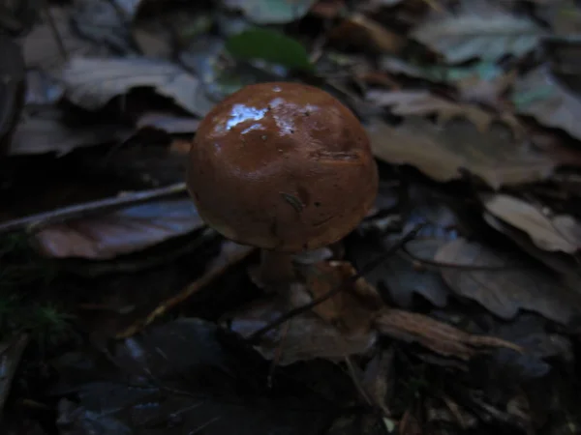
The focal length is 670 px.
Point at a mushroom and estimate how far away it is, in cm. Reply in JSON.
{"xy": [281, 171], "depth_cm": 18.8}
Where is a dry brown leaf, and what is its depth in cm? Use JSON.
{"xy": [459, 152], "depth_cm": 26.6}
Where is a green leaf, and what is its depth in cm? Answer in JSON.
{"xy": [269, 48], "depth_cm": 28.4}
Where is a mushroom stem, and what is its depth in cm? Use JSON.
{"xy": [276, 268], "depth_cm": 22.4}
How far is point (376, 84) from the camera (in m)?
0.32
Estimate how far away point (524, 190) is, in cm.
26.3
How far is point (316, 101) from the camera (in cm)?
20.1
